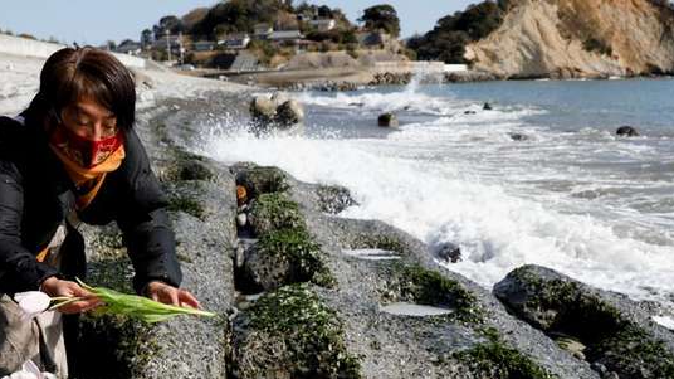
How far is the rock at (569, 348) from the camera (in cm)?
449.2
